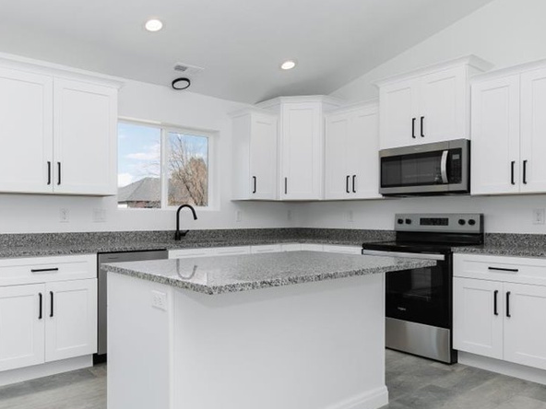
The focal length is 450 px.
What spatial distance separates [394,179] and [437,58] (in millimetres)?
1251

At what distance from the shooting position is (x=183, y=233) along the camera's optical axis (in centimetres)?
446

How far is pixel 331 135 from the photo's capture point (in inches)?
192

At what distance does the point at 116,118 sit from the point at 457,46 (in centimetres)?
311

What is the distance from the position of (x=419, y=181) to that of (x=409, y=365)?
4.95ft

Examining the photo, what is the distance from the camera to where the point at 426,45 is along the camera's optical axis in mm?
4633

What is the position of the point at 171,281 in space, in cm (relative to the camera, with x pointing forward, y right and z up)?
(163, -38, -29)

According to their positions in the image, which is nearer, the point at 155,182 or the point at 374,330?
the point at 374,330

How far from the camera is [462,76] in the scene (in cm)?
386

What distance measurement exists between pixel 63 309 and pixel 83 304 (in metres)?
0.15

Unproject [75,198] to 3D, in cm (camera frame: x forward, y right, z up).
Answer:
(369, -172, 5)

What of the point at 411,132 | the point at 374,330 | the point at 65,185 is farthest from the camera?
the point at 411,132

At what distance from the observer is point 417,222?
4475 millimetres

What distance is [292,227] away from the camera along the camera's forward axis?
220 inches

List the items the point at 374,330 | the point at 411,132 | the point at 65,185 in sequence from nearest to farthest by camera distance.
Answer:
the point at 374,330 < the point at 65,185 < the point at 411,132

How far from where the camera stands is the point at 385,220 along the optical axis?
15.7ft

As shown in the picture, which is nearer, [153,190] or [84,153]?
[84,153]

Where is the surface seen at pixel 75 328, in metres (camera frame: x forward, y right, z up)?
(3.06, -1.45, -0.91)

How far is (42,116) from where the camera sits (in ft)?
10.3

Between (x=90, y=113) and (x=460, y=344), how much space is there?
11.1 feet

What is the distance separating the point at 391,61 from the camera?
4.89 meters

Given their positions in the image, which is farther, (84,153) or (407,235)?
(407,235)

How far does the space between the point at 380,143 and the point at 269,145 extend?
114 cm
